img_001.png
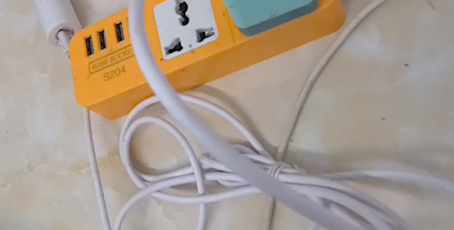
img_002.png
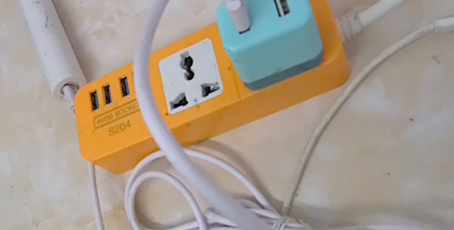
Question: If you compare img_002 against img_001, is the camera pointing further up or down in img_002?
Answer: Up

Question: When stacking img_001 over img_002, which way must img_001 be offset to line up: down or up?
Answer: Down

